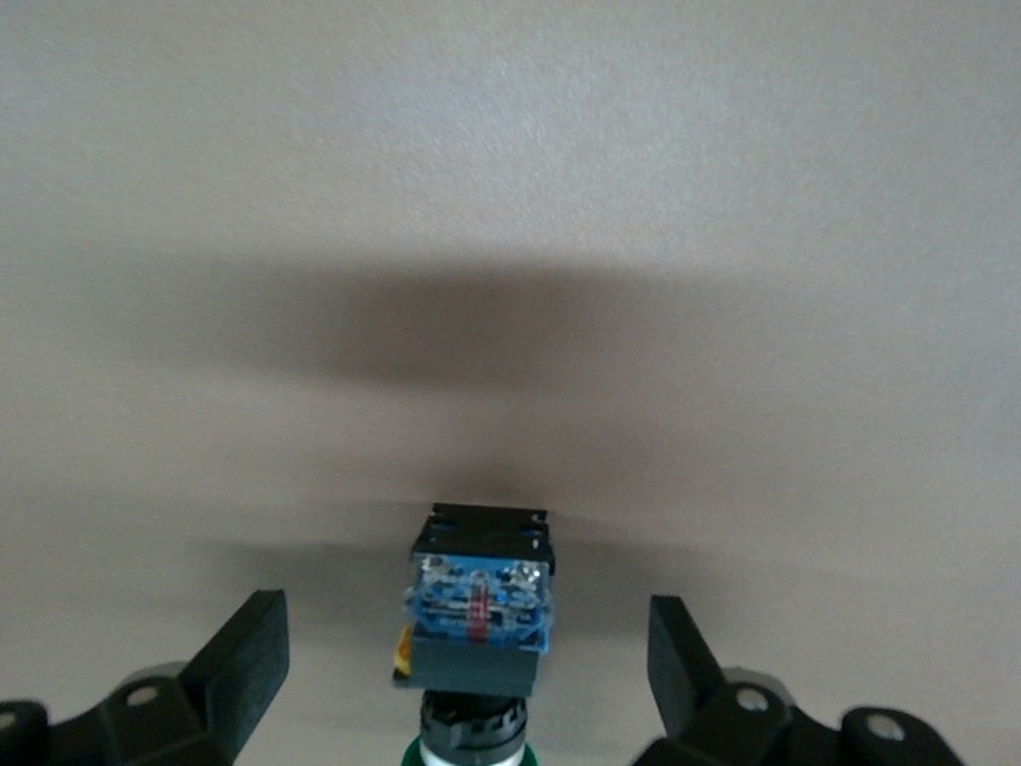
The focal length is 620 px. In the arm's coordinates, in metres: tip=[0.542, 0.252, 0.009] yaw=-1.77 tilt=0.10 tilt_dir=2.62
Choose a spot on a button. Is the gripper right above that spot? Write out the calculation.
Button: at (479, 599)
Going straight down, the gripper lands at: (473, 610)
Gap right in the image ≈ 0.003 m
Gap up in the image ≈ 0.013 m
Image right, in the arm's axes = (cos(yaw), sin(yaw)) = (cos(-1.77), sin(-1.77)) = (-0.198, -0.980)
Image up, in the arm's axes = (-sin(yaw), cos(yaw)) = (0.980, -0.198)
Move = gap right × image right + gap up × image up = 0.003 × (-0.198, -0.980) + 0.013 × (0.980, -0.198) = (0.012, -0.006) m
Goal = tip + move = (0.542, 0.252) + (0.012, -0.006) = (0.554, 0.246) m
Length of the move = √(0.012² + (-0.006)²) = 0.013 m
Lined up (within 0.02 m)? 0.013 < 0.02, so yes
